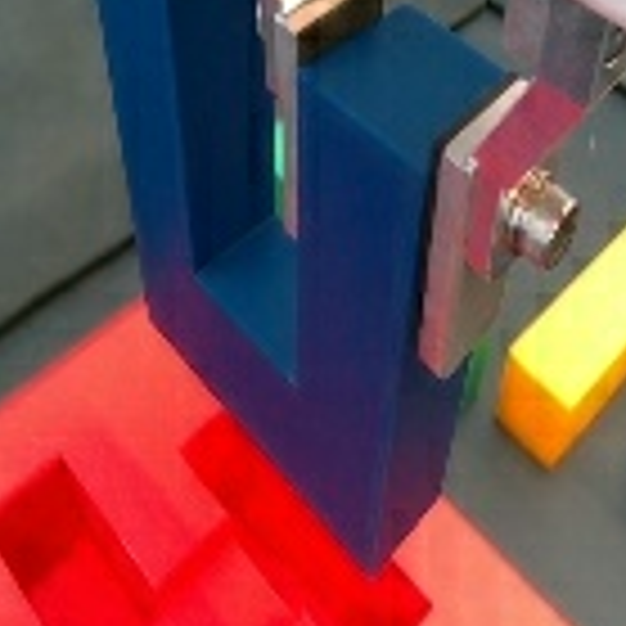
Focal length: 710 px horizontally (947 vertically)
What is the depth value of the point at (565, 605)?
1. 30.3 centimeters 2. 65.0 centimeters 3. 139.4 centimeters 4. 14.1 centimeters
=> 1
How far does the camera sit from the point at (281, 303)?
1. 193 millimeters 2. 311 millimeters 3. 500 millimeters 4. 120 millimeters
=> 1
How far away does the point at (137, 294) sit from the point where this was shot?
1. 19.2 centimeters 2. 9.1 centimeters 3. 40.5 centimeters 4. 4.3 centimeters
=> 3
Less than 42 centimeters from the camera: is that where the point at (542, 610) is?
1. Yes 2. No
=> 1
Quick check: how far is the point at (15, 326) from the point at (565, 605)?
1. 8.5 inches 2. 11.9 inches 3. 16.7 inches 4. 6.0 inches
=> 2
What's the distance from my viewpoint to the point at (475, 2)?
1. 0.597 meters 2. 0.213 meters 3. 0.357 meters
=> 1
